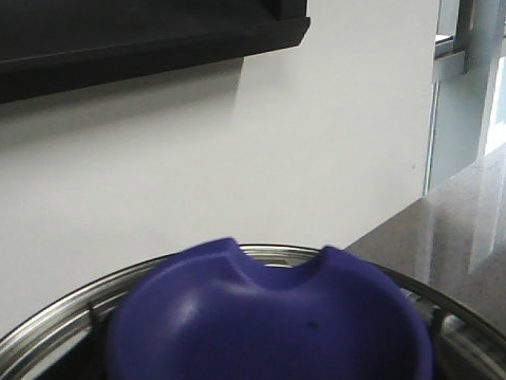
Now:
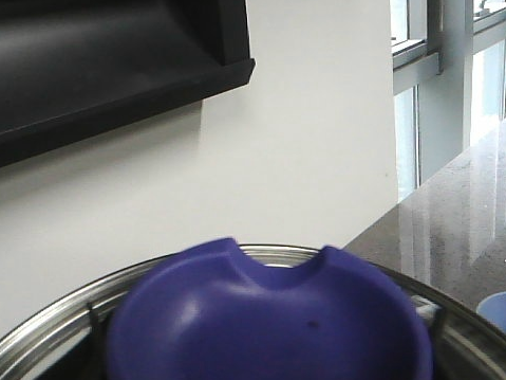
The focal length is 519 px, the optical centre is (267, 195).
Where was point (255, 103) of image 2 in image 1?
[296, 72]
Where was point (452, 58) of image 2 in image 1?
[479, 59]
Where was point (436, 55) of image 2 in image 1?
[463, 54]
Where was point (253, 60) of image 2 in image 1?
[308, 20]
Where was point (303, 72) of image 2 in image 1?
[348, 45]
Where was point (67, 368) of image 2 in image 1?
on the gripper
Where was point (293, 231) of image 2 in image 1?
[315, 214]
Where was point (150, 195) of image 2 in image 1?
[177, 156]
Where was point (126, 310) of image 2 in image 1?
on the gripper
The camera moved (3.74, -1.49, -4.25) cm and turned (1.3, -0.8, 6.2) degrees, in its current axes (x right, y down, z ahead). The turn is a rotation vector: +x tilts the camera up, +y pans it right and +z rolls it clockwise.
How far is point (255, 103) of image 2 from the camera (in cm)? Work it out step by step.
Same point in image 1: (296, 72)
Lens distortion: small
With the camera's turn undone = (296, 72) rotated by (-1.3, 0.8, -6.2) degrees = (290, 81)
Shift in x = 290 - 255 = 35 px
Pixels from centre = 290 - 267 = 23 px
Depth = (focal length * move right - pixels from centre * move ahead) / shift = (519 * 3.74 - 23 * (-4.25)) / 35 = (1941.06 - (-97.75)) / 35 = 2038.81 / 35 = 58.3 cm
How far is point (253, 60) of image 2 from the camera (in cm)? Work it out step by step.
Same point in image 1: (308, 20)
Lens distortion: small
With the camera's turn undone = (308, 20) rotated by (-1.3, 0.8, -6.2) degrees = (297, 29)
Shift in x = 297 - 253 = 44 px
Pixels from centre = 297 - 267 = 30 px
Depth = (focal length * move right - pixels from centre * move ahead) / shift = (519 * 3.74 - 30 * (-4.25)) / 44 = (1941.06 - (-127.5)) / 44 = 2068.56 / 44 = 47.0 cm
